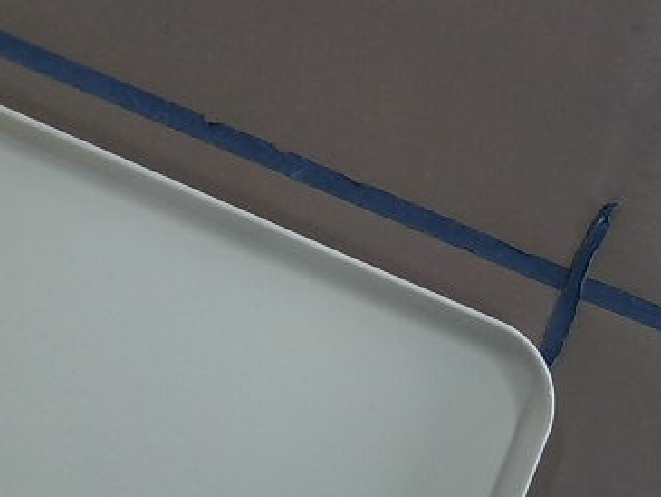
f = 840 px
By my estimate, the spot at [191, 265] is 34.5cm from the camera.
In camera coordinates, the spot at [430, 274] has a depth of 34.8cm.
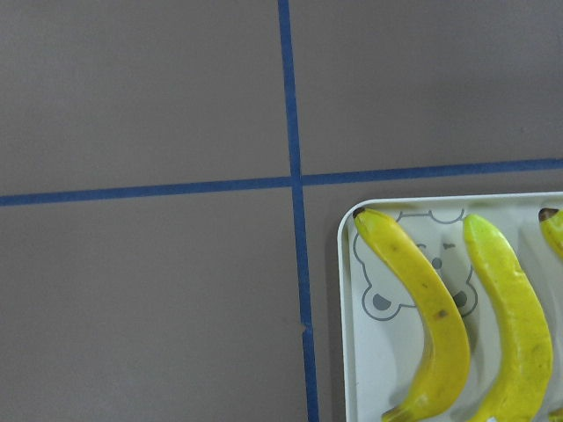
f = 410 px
By my estimate, the spot at [348, 235] is 37.0cm from the camera.
In camera coordinates, the spot at [430, 358] has a depth of 34.4cm.
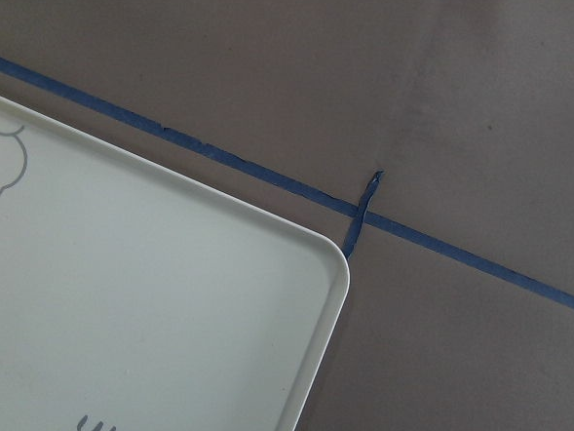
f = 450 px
By my estimate, the spot at [267, 213] is 33.8cm from the camera.
In camera coordinates, the spot at [131, 128] has a depth of 34.0cm.
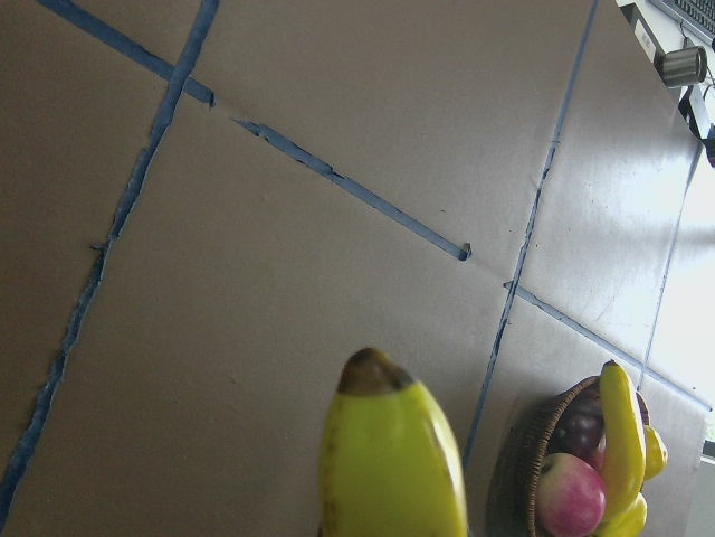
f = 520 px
By my estimate, the spot at [329, 476] is 14.1cm from the camera.
In camera coordinates, the spot at [678, 24] has a depth of 102.8cm.
